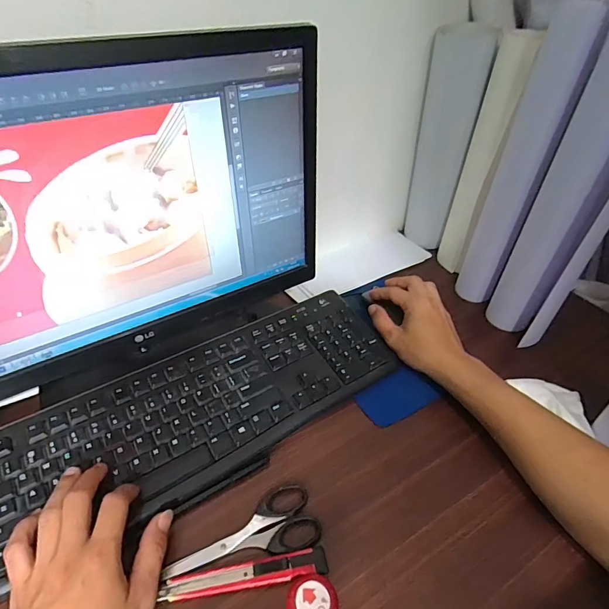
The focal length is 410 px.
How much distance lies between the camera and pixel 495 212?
1.768ft

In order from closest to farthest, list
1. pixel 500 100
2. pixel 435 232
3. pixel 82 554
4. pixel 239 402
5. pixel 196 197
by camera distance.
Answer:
pixel 82 554 → pixel 196 197 → pixel 239 402 → pixel 500 100 → pixel 435 232

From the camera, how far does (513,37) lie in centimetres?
46.8

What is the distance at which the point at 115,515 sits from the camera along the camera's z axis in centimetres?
32.2

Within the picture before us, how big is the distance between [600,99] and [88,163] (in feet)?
1.498

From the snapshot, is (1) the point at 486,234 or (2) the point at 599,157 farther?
(1) the point at 486,234

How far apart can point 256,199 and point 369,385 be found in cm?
24.8

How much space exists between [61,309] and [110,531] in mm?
192

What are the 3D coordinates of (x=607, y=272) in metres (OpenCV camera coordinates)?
(0.606, -0.064, 0.812)

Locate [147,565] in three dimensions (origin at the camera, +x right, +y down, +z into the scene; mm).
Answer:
(-124, 206, 321)

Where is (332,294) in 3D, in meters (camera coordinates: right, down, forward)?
(0.039, -0.014, 0.575)

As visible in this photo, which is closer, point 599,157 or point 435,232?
point 599,157

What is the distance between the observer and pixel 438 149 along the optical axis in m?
0.612

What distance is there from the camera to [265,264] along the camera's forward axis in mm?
470

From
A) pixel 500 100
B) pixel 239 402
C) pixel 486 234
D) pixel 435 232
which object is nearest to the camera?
pixel 239 402

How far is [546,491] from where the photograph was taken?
379 millimetres

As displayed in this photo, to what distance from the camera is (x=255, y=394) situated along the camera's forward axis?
1.473 feet

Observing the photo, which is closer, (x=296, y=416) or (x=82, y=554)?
(x=82, y=554)

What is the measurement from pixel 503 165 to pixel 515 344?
9.32 inches

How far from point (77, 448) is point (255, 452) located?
17.3 centimetres

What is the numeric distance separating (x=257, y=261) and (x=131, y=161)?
171 millimetres

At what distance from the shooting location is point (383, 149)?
2.070ft

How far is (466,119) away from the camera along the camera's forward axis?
1.837ft
